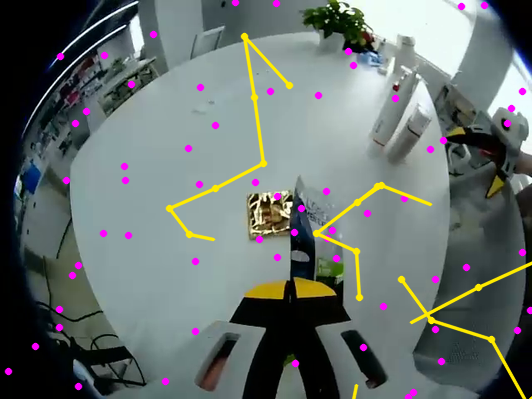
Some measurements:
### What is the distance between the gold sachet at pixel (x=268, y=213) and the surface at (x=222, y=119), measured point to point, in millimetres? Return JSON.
{"result_mm": 229}

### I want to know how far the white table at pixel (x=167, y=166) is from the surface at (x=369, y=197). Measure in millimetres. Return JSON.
{"result_mm": 347}

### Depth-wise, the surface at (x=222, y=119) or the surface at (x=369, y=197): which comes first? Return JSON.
{"result": "surface at (x=369, y=197)"}

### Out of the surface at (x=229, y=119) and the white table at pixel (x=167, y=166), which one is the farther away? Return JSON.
{"result": "surface at (x=229, y=119)"}

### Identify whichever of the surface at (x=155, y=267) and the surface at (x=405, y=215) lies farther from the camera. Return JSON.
{"result": "surface at (x=405, y=215)"}

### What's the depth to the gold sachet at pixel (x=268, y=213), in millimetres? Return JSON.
{"result_mm": 228}

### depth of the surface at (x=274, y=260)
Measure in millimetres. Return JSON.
{"result_mm": 204}

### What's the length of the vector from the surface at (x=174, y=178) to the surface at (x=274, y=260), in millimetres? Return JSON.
{"result_mm": 207}

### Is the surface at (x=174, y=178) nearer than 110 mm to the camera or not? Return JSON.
{"result": false}

